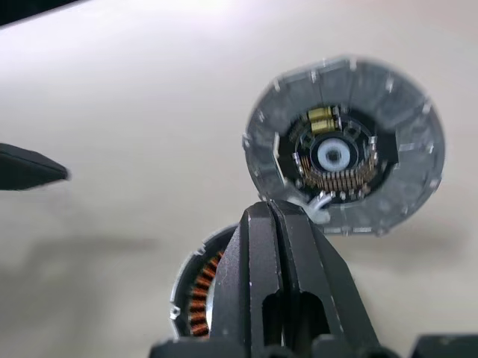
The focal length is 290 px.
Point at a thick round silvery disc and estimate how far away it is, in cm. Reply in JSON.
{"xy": [355, 108], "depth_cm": 12.9}
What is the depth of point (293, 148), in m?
0.152
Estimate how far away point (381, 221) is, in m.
0.144
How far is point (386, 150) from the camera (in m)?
0.132
